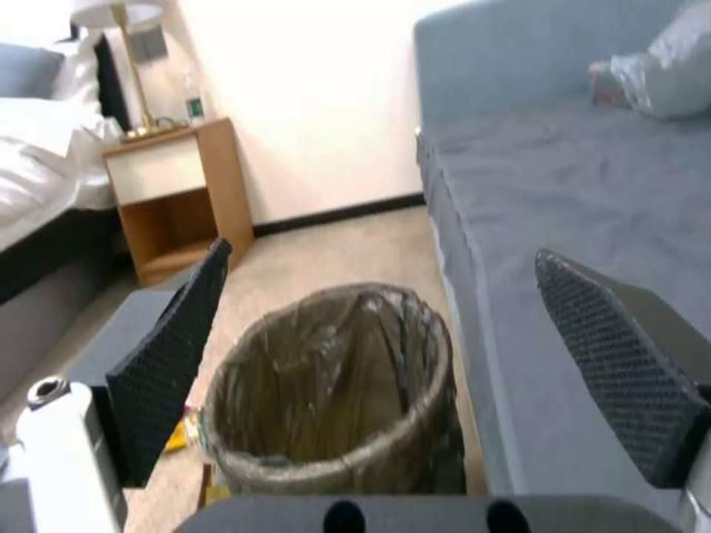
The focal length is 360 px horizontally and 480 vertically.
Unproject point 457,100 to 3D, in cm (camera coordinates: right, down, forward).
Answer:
(36.4, -45.1, 130.0)

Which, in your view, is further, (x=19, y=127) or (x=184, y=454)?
(x=19, y=127)

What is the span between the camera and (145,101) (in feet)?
4.539

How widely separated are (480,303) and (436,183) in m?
0.395

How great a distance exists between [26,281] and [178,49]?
0.845m

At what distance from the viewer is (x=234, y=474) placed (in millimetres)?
281

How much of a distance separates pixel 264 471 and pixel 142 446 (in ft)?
0.711

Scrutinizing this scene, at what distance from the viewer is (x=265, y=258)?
57.33 inches

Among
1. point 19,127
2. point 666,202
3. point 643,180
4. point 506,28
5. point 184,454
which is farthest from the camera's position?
point 506,28

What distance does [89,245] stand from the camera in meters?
1.295

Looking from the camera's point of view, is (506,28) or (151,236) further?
(151,236)

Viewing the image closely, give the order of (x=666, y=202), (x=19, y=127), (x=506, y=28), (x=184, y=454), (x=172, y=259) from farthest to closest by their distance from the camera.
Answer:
(x=172, y=259) > (x=506, y=28) > (x=19, y=127) > (x=184, y=454) > (x=666, y=202)

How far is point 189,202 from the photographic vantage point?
156.4cm

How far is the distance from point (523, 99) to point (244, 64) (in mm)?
1085

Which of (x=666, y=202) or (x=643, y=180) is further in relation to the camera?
(x=643, y=180)

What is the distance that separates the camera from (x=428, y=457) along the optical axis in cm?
28.9

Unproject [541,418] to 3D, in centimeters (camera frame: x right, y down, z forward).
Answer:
(11.4, 7.1, 22.1)

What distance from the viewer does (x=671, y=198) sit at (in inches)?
16.23

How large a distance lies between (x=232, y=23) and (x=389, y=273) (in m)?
0.990

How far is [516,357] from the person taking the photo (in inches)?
10.41

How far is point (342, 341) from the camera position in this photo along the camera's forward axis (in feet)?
1.585

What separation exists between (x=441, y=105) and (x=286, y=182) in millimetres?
707

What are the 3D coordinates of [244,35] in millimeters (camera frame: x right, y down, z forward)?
(-448, -691, 1430)
